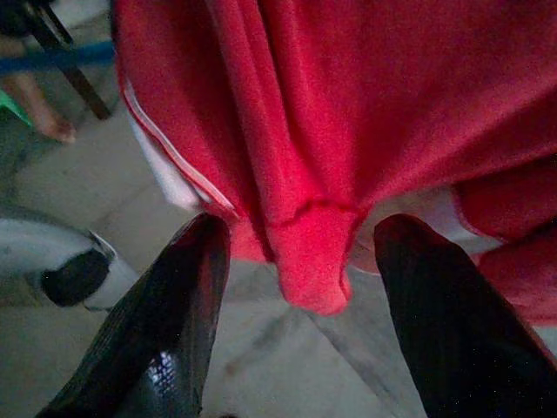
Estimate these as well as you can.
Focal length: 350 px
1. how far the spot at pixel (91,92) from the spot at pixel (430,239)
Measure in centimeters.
Approximately 101.4 cm
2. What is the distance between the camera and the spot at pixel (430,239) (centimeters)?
Approximately 7.8 cm
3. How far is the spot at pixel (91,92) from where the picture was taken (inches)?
Approximately 35.4 in
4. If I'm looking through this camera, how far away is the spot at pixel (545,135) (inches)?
Approximately 2.7 in
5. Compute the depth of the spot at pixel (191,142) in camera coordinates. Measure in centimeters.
Approximately 8.2 cm
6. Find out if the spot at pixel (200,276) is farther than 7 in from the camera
No
